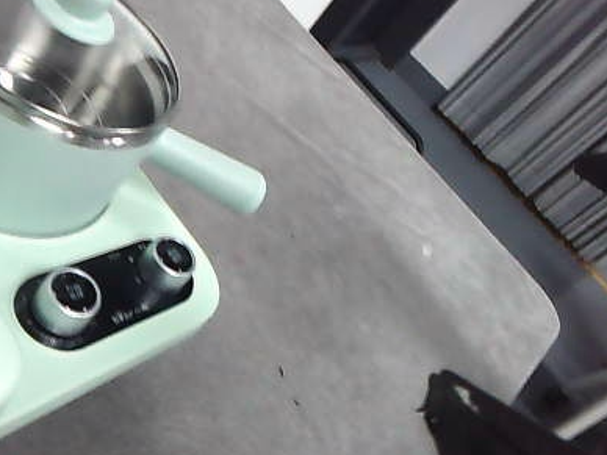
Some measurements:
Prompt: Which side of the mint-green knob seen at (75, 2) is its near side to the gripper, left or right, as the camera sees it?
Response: Right.

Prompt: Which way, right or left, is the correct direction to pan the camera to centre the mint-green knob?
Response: Left.

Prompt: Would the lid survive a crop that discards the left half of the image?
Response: No.

